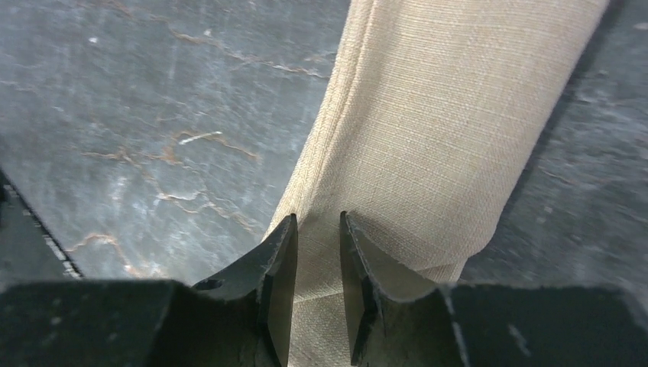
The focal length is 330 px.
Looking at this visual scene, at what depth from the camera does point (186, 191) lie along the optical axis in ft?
0.665

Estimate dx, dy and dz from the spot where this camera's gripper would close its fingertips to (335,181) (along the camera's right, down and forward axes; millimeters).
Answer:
(7, -18, 4)

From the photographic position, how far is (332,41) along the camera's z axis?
6.08 inches

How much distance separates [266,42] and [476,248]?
140mm

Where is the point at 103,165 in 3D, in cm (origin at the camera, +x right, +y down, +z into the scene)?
(-15.7, -1.4, 23.6)

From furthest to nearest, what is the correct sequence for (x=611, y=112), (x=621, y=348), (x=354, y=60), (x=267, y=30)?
(x=267, y=30) > (x=354, y=60) > (x=611, y=112) > (x=621, y=348)

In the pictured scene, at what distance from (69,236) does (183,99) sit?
0.536 feet

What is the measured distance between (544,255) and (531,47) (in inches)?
3.05

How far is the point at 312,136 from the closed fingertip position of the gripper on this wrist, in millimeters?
41

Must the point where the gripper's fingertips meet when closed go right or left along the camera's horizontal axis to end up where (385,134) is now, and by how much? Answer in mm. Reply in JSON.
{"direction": "right", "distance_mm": 29}

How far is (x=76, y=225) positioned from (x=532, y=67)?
0.311 meters

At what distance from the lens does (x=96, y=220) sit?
9.63 inches

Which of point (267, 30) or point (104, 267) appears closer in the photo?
point (267, 30)

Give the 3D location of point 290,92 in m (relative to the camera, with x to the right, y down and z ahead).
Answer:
(-0.016, -0.046, 0.166)

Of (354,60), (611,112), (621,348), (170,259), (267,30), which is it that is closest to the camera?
(621,348)

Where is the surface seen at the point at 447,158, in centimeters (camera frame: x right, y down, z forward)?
(5.1, -1.1, 13.4)

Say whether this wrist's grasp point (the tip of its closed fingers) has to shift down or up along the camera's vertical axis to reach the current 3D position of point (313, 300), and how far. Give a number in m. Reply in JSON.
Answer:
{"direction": "down", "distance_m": 0.038}

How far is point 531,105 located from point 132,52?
0.228 metres

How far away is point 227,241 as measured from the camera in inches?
7.56

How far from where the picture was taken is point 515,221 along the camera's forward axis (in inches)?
5.07

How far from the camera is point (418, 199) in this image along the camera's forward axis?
0.140 m

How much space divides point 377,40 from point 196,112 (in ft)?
0.370

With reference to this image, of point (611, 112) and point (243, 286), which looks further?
point (611, 112)

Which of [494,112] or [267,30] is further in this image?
[267,30]

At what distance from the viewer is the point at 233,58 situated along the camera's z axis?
179 millimetres

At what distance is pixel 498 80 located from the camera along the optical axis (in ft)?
0.406

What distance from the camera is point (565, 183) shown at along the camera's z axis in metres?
0.121
